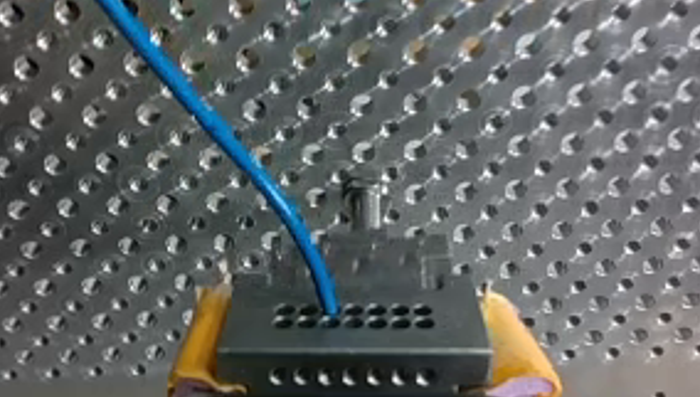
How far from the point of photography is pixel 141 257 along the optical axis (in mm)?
315

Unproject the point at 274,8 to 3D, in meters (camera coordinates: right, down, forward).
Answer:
(-0.026, -0.066, 0.259)

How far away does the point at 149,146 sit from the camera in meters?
0.287

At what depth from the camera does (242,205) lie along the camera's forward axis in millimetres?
302

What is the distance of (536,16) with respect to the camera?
0.859 ft

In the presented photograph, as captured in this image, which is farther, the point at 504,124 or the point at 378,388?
the point at 504,124

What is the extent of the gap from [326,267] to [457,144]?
0.172 m

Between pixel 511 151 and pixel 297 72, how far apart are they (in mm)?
89

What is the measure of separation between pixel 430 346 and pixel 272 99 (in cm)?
18.1

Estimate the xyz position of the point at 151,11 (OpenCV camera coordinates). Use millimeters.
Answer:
(-69, -65, 259)

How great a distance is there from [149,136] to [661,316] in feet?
0.778

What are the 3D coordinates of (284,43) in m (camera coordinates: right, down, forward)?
(-0.023, -0.055, 0.266)

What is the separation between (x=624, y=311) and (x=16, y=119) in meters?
0.266

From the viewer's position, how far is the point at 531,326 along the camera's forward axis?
0.338 metres

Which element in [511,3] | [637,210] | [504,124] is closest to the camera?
[511,3]

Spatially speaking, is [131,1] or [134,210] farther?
[134,210]

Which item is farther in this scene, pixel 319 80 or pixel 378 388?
pixel 319 80

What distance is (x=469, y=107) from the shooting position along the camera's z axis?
0.919 ft

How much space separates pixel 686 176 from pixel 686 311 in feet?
0.234

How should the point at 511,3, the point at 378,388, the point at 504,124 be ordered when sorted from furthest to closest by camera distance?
the point at 504,124
the point at 511,3
the point at 378,388

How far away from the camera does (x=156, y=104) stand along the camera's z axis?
278 millimetres

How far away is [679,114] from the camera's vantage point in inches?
11.09

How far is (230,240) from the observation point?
0.312m
